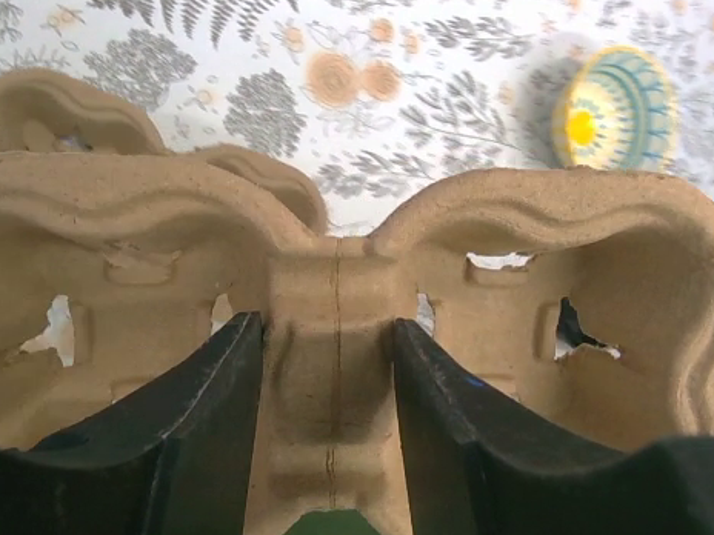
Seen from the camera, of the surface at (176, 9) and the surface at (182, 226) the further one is the surface at (176, 9).
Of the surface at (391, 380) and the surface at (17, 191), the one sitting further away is the surface at (391, 380).
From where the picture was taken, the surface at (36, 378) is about 169 millimetres away.
